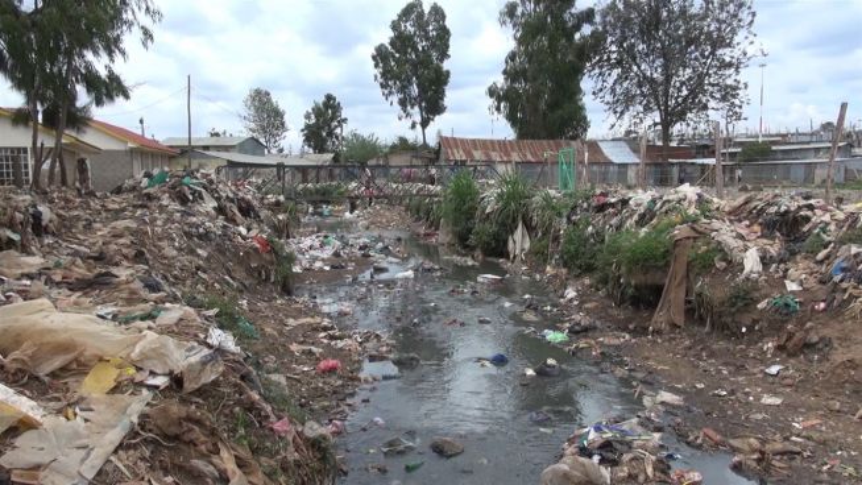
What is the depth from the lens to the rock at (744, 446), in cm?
520.7
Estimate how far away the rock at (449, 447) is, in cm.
531.6
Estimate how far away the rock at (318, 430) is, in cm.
437.9
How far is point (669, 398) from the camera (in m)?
6.293
